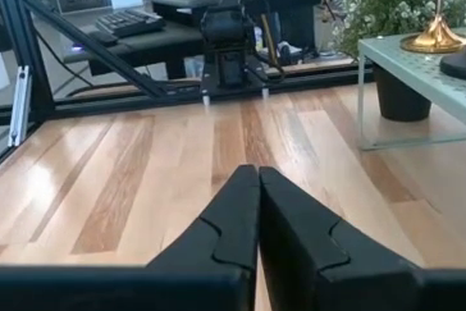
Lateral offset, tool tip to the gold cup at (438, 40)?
Right by 20.0 cm.
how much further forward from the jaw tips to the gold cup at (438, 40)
30.0 cm.
